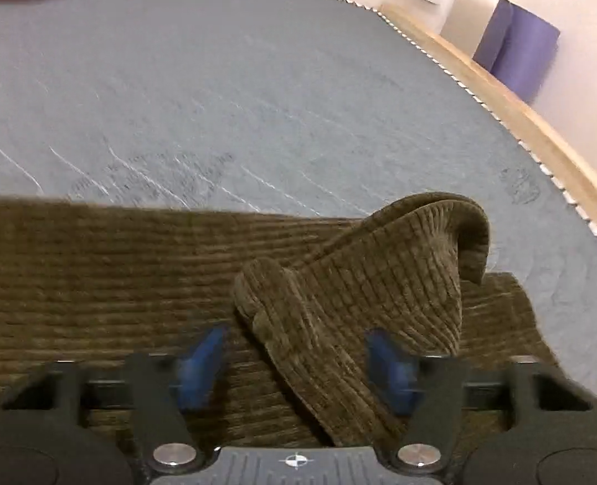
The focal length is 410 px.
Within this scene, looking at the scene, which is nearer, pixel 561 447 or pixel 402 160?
pixel 561 447

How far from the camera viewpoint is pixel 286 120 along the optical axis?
0.42m

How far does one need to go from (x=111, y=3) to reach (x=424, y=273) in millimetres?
741

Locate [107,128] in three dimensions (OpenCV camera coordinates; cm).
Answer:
(-16.5, -9.8, 32.2)

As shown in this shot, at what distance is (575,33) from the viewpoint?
0.88 metres

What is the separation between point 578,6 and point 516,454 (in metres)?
1.33

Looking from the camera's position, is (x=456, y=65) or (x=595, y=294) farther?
(x=456, y=65)

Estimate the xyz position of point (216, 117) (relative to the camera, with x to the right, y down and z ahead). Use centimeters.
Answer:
(-7.9, -12.0, 38.2)

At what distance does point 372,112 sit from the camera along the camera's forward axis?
0.51m

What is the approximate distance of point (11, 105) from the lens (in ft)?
1.02

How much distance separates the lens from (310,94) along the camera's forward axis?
493mm

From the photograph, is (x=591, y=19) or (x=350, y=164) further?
(x=591, y=19)

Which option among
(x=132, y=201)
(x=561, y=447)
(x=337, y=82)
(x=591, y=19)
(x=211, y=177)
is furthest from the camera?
(x=591, y=19)

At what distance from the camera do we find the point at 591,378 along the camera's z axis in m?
0.26

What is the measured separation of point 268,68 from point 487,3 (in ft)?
3.77

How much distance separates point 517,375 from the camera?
0.267ft

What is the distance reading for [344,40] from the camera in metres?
0.76

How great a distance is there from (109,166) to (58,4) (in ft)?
1.80

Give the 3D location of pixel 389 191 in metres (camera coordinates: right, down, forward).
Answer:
(0.082, -0.046, 0.369)

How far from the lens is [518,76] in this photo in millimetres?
992

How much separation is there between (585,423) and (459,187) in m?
0.39

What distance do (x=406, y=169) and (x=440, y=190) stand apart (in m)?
0.04

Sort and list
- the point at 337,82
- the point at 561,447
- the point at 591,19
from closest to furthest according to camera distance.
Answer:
1. the point at 561,447
2. the point at 337,82
3. the point at 591,19
